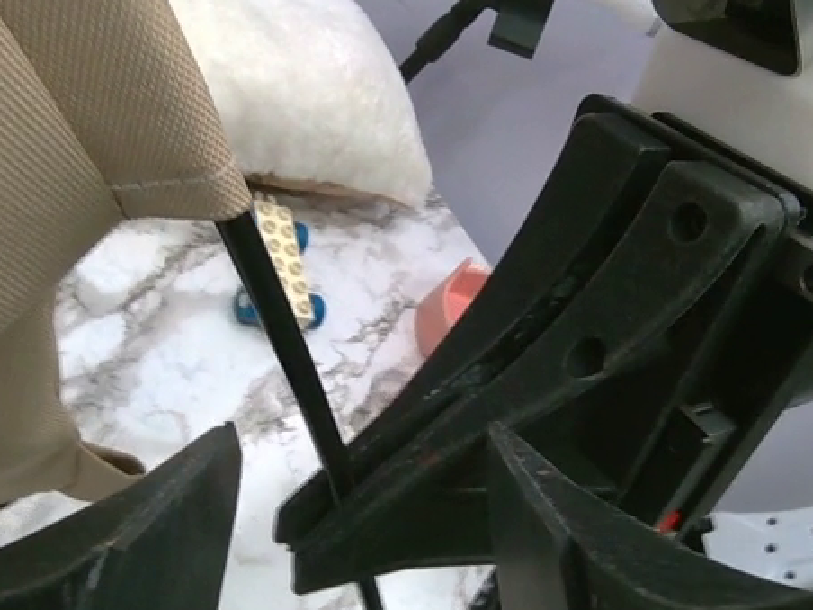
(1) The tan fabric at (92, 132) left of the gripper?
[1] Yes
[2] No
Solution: [1]
